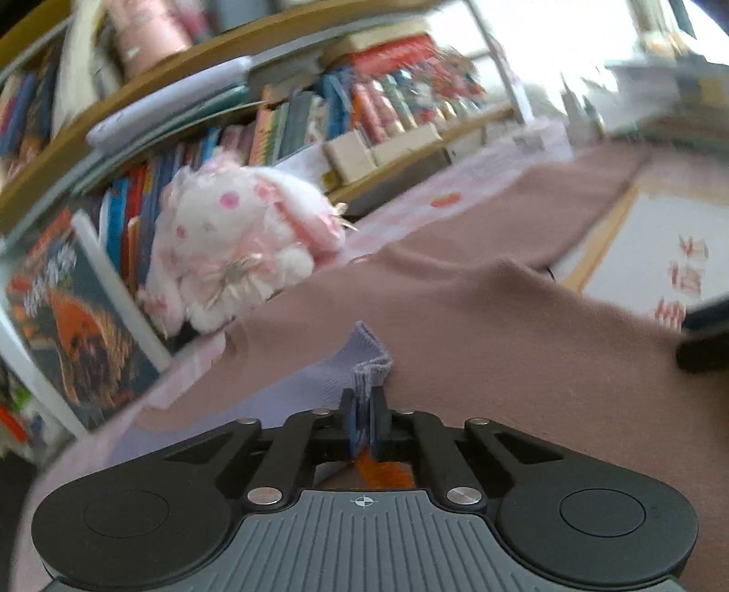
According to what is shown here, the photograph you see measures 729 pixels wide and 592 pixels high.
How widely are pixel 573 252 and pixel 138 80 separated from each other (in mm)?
505

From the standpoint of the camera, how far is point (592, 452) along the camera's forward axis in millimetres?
97

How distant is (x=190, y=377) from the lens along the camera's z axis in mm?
310

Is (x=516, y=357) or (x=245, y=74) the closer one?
(x=516, y=357)

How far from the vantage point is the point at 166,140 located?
36.3 centimetres

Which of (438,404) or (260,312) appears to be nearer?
(438,404)

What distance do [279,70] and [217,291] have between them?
0.457 meters

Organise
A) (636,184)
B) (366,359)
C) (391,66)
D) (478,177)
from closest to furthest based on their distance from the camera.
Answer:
(366,359), (636,184), (478,177), (391,66)

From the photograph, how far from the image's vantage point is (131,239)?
0.386 metres

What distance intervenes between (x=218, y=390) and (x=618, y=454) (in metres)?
0.263

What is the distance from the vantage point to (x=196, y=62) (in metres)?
0.320

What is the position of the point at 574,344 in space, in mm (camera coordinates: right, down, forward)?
(97, 14, 137)

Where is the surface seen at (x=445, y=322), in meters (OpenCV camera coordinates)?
(0.047, 0.005, 0.195)

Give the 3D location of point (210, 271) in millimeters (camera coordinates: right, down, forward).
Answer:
(-167, -46, 339)

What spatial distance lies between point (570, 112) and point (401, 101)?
28.4 centimetres

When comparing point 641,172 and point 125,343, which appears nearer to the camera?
point 641,172

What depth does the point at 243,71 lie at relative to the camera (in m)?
0.328

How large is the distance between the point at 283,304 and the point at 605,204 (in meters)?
0.296

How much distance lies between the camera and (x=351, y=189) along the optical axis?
0.473 metres

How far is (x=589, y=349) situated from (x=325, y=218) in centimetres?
29.8

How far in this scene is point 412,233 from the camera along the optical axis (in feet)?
1.017

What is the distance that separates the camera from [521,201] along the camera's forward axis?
29.1cm

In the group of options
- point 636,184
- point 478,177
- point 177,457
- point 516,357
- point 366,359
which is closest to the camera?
point 177,457
